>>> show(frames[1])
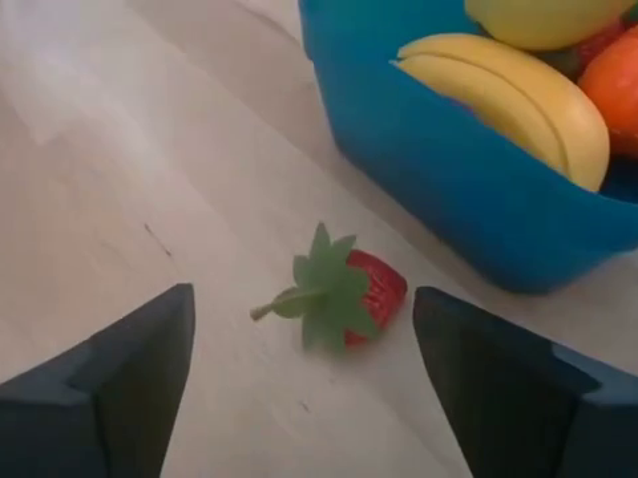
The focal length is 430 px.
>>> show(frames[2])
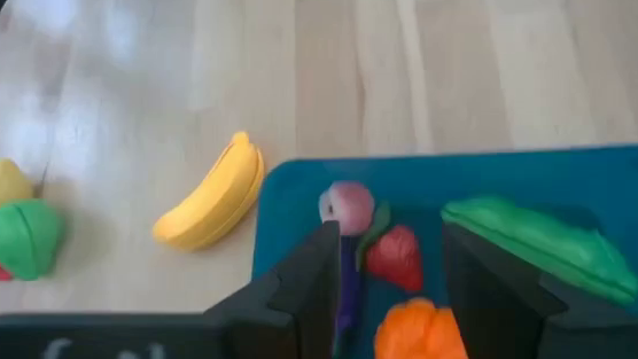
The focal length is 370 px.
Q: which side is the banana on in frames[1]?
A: Right
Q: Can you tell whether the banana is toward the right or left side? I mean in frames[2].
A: Left
